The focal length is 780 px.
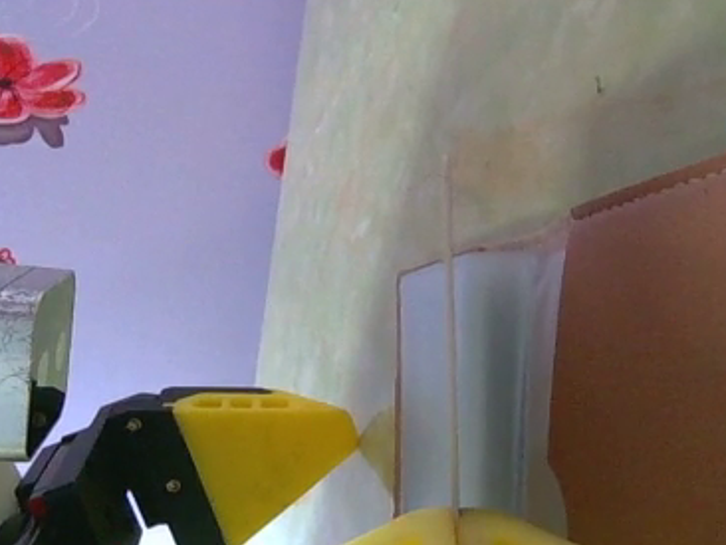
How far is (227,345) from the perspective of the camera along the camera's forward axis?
69.7 cm

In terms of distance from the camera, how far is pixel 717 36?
10.7cm

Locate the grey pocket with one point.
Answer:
(498,363)

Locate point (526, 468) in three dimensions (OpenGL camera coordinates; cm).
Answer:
(3.2, -3.8, -14.8)

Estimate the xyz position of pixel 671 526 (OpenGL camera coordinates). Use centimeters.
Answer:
(4.0, -3.3, -9.6)

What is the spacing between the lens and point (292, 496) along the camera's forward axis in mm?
284

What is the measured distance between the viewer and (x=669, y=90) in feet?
0.387

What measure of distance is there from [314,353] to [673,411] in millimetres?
293

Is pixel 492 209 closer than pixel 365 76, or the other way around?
pixel 492 209

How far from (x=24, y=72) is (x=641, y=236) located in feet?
2.067

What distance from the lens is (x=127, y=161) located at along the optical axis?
661 mm

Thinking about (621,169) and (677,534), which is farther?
(621,169)

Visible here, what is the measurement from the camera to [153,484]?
0.907 ft

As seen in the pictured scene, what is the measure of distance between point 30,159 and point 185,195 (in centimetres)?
12.2

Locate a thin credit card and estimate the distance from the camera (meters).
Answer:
(455, 345), 0.171 meters

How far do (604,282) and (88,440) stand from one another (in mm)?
189

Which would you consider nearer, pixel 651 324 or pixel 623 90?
pixel 651 324

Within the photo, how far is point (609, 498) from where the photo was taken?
111 mm

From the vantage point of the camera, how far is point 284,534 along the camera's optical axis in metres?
0.409
